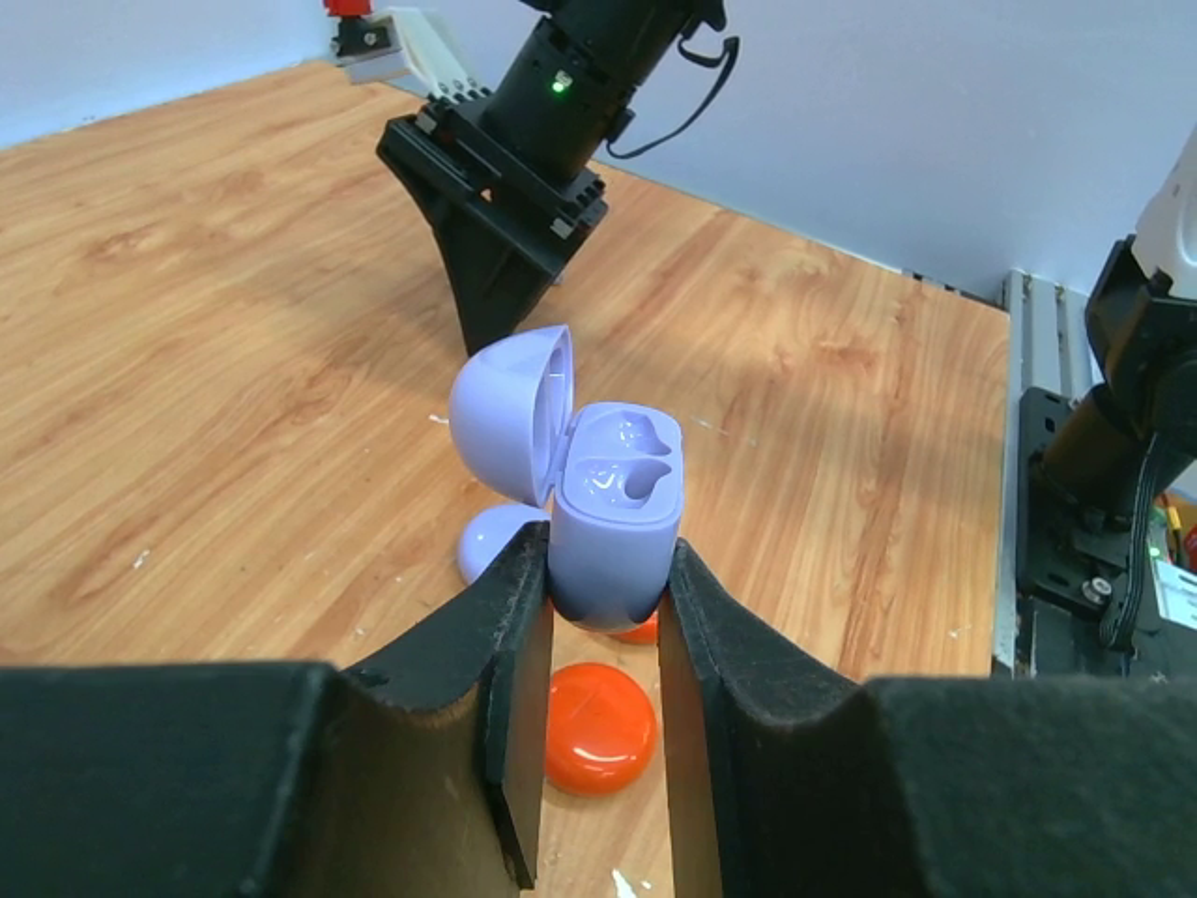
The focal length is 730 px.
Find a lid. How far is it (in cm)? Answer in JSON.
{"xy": [513, 391], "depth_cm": 10.8}
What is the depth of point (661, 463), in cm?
12.1
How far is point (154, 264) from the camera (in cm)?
44.6
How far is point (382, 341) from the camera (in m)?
0.432
